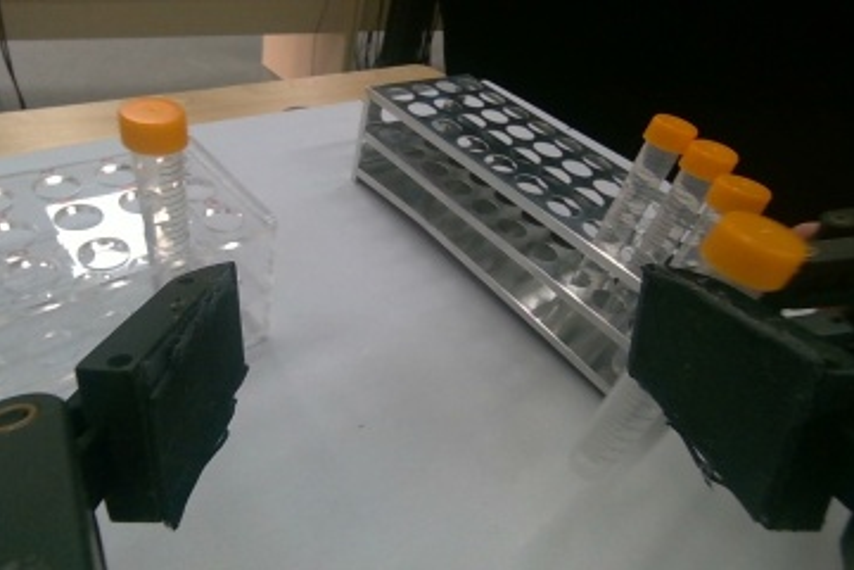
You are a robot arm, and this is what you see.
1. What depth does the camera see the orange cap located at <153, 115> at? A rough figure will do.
16 cm
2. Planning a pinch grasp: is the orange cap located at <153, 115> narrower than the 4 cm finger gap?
Yes
